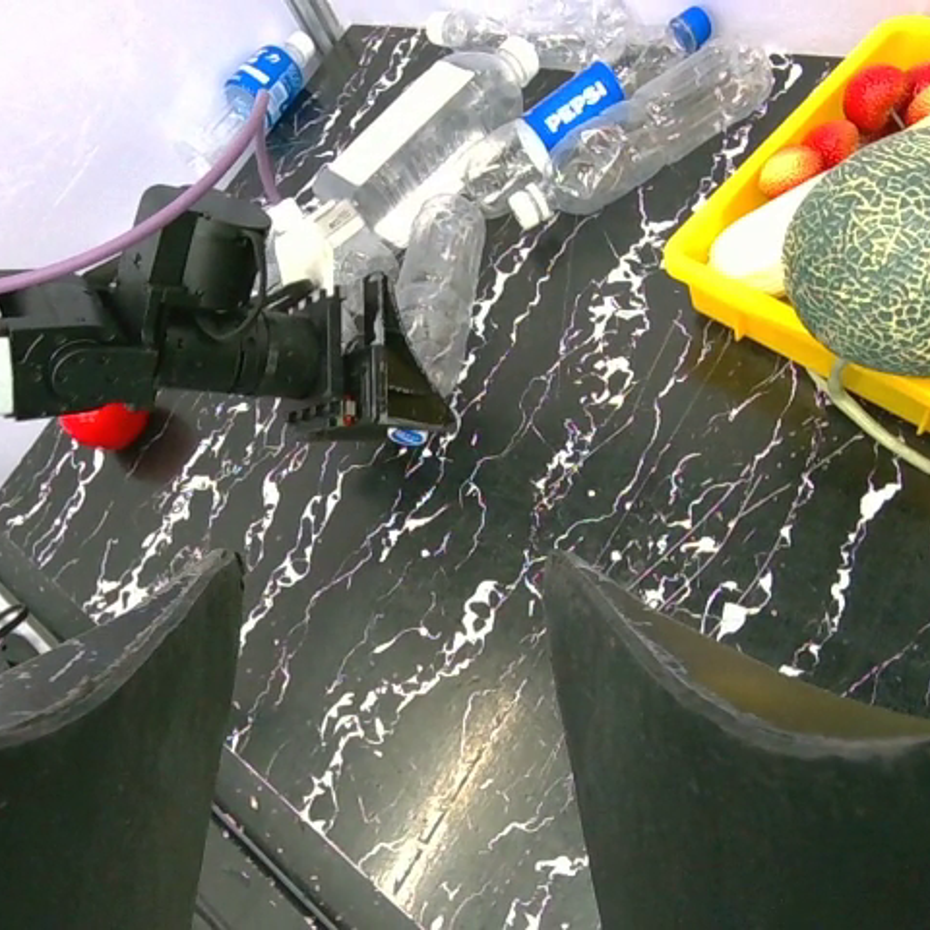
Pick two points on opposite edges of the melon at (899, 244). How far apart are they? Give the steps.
Real span: about 11.0 cm
Edges: (899, 134), (899, 372)
Apparent span = 372 - 134 = 238 px
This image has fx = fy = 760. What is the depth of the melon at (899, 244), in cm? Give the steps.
Distance = focal length * real span / apparent span = 760 * 11.0 / 238 = 35.1 cm
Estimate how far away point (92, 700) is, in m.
0.078
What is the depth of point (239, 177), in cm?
85.6
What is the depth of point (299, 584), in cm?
58.9
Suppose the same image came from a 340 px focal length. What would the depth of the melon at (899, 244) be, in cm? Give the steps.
Distance = focal length * real span / apparent span = 340 * 11.0 / 238 = 15.7 cm
